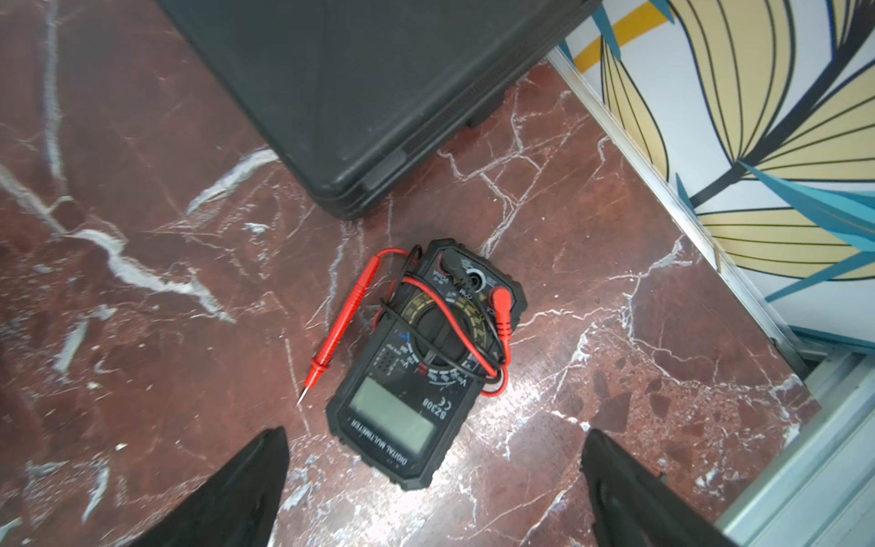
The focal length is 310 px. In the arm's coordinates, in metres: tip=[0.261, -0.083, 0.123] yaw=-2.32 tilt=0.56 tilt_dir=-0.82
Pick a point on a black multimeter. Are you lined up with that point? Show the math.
Black multimeter: at (399, 407)
Going straight down, the gripper lands at: (426, 385)
Offset right in the image: about -0.015 m
Offset up in the image: about -0.010 m
Image right, in the arm's axes = (cos(yaw), sin(yaw)) = (cos(-2.32), sin(-2.32)) = (-0.681, -0.732)
Image up, in the arm's axes = (-sin(yaw), cos(yaw)) = (0.732, -0.681)
Move = offset right * image right + offset up * image up = -0.015 * (-0.681, -0.732) + (-0.010) * (0.732, -0.681) = (0.003, 0.018) m
New position = tip + move = (0.261, -0.083) + (0.003, 0.018) = (0.264, -0.065) m
Length of the move = sqrt(0.003^2 + 0.018^2) = 0.018 m
Lined up (within 0.02 m)? 0.018 < 0.02, so yes
